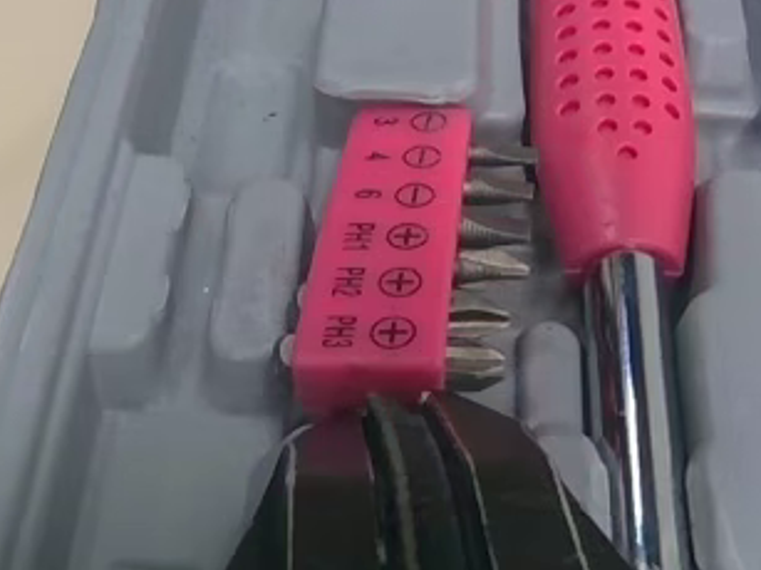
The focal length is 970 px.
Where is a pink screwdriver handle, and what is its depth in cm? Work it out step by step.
Location: (608, 45)
Endpoints: (530, 24), (679, 19)
Apparent size = √((679 − 530)² + (24 − 19)²) = 149 px
True size ≈ 2.1 cm
Distance from the camera = focal length × true size ÷ apparent size = 970 × 2.1 ÷ 149 = 13.7 cm
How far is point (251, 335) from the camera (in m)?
0.114
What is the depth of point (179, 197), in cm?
12.3
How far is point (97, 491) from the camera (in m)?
0.109
